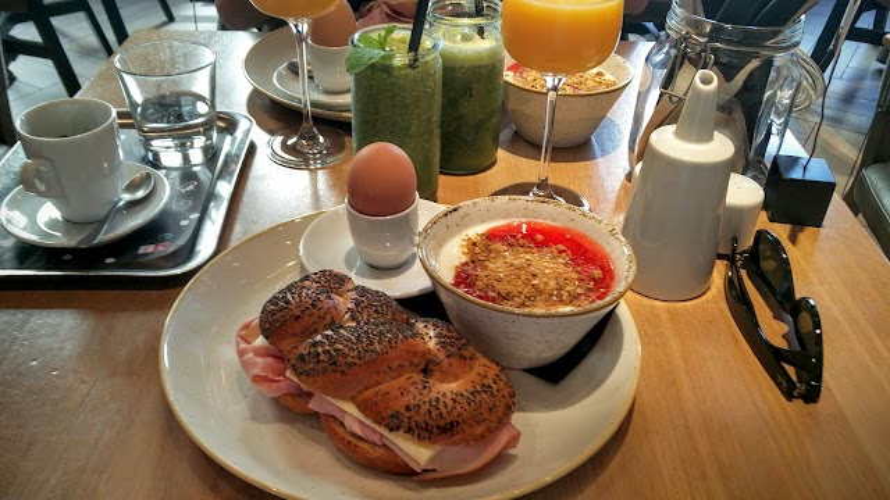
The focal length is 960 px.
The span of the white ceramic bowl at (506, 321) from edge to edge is 0.120m.
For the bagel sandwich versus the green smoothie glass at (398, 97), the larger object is the bagel sandwich.
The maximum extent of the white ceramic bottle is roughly 0.150m.
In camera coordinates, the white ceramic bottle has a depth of 0.617m.
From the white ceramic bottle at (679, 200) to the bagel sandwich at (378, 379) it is 0.236m.
